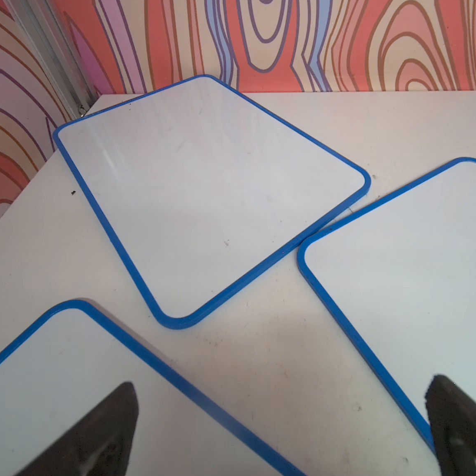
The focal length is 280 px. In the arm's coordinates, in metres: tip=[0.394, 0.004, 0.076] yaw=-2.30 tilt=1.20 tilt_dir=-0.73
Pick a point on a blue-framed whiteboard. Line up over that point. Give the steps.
Blue-framed whiteboard: pixel (73, 356)
Spot straight below the gripper: (273, 435)
Gap right in the image ≈ -0.123 m
Gap up in the image ≈ 0.038 m
Image right, in the arm's axes = (cos(yaw), sin(yaw)) = (cos(-2.30), sin(-2.30)) = (-0.666, -0.746)
Image up, in the arm's axes = (-sin(yaw), cos(yaw)) = (0.746, -0.666)
Move = gap right × image right + gap up × image up = -0.123 × (-0.666, -0.746) + 0.038 × (0.746, -0.666) = (0.110, 0.066) m
New position = tip + move = (0.394, 0.004) + (0.110, 0.066) = (0.504, 0.070) m
Distance to move = √(0.110² + 0.066²) = 0.128 m
Lined up already (within 0.02 m)? 0.128 ≥ 0.02, so no
